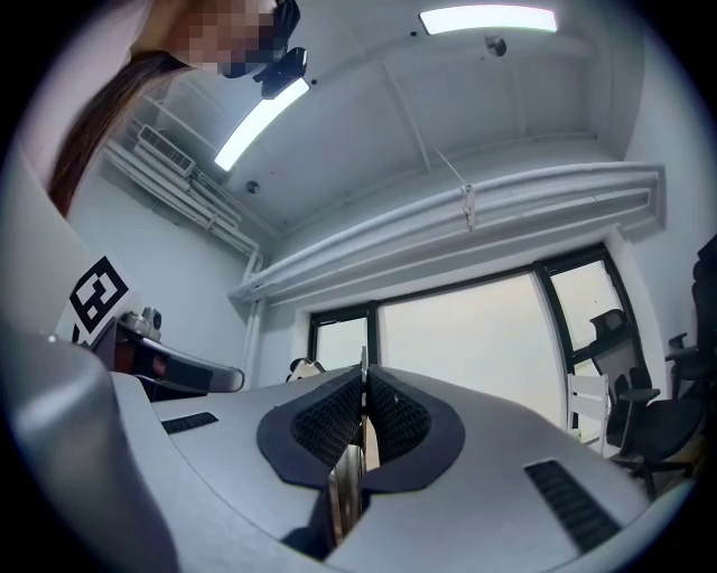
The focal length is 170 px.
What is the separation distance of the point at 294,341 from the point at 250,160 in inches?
92.81

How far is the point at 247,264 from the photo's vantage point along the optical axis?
2.386 metres

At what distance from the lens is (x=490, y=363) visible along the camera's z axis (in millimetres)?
1118

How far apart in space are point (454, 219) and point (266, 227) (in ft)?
9.064

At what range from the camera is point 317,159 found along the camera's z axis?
174.6 centimetres

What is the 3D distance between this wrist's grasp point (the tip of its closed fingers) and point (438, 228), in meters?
1.234

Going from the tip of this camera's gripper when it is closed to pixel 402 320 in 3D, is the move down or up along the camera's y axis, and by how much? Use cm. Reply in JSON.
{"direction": "down", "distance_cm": 30.9}

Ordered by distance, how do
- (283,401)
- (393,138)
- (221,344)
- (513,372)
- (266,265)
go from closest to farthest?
(283,401), (513,372), (393,138), (221,344), (266,265)

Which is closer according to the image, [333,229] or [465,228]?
[465,228]

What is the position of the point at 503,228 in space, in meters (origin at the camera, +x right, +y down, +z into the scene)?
(1.121, -0.455, 1.110)

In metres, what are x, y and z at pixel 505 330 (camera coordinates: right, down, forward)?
(1.165, 0.383, 1.141)

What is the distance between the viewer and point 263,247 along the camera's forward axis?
2.505 metres

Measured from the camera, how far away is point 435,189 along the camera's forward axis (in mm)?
1537

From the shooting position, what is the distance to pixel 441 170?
1.594 metres

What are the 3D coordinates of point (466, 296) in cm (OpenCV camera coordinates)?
(93.3, 10.4, 142.4)

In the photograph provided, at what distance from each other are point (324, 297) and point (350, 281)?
0.359m

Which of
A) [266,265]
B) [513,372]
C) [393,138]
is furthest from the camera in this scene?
[266,265]

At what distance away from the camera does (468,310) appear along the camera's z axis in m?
1.369

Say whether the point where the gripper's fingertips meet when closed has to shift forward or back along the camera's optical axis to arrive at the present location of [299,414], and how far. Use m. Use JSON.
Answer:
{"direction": "back", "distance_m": 0.051}

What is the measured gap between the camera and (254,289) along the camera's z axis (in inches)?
79.18

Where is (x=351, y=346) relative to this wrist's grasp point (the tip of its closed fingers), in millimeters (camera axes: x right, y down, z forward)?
(-149, 623, 1673)

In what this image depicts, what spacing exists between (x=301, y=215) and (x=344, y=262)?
5.127 ft

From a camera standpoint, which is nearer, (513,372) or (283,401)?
(283,401)

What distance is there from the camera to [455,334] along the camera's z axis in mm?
1354

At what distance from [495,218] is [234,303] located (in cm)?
313.3

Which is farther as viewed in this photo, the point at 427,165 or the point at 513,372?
the point at 427,165

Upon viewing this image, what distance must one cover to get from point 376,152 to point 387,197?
1.863ft
